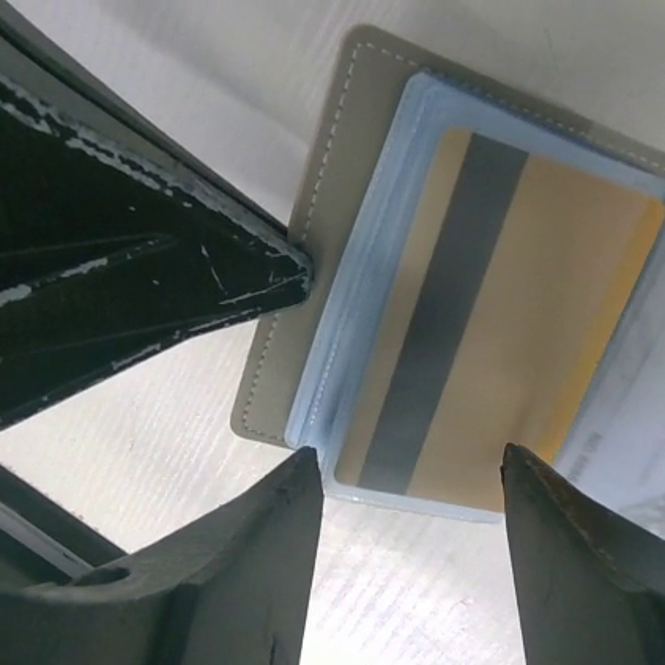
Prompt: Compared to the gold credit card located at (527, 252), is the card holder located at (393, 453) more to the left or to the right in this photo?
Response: left

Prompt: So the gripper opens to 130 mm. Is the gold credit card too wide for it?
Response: No.

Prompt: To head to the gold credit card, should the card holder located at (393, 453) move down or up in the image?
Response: up

